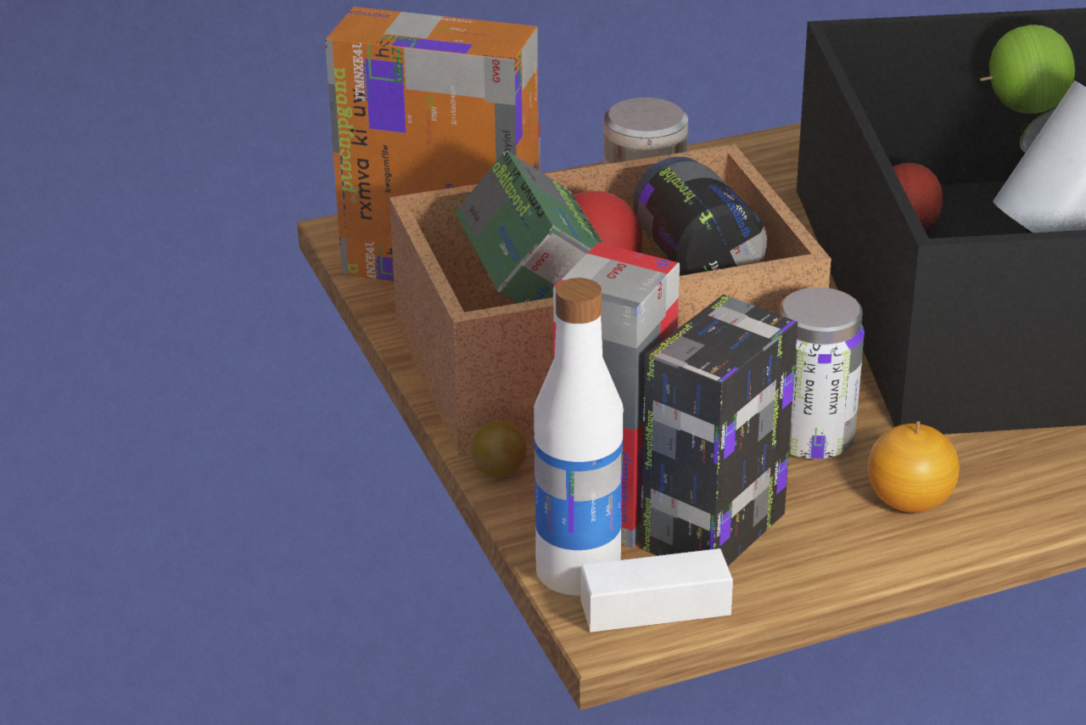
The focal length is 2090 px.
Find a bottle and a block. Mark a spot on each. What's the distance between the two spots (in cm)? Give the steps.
Bottle: at (577, 446), depth ≈ 138.6 cm
Block: at (656, 590), depth ≈ 141.1 cm
Gap in the image plane ≈ 11.2 cm
Depth gap = 141.1 - 138.6 = 2.5 cm
Straight-line distance = sqrt(gap in the image plane^2 + depth gap^2) = sqrt(11.2^2 + 2.5^2) = 11.5 cm
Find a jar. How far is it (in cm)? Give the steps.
Position in the image: (825, 371)
Edge pixels: (819, 288), (831, 456)
Size in pixels = sqrt((831 - 819)^2 + (456 - 288)^2) = 168 px
Real size ≈ 12.8 cm
Depth = focal length * real size / size in pixels = 2090 * 12.8 / 168 = 159.2 cm
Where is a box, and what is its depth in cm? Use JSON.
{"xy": [525, 229], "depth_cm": 157.1}
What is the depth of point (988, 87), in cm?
189.4
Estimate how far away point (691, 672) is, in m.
1.421
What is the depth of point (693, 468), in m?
1.427
